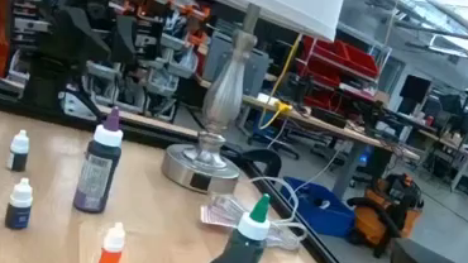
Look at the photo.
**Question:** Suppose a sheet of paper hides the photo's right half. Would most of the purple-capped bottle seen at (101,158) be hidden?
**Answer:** no

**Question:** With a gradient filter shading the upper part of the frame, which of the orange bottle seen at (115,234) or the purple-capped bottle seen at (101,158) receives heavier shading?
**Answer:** the purple-capped bottle

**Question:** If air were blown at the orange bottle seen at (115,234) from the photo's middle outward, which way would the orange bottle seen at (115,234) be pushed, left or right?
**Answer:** left

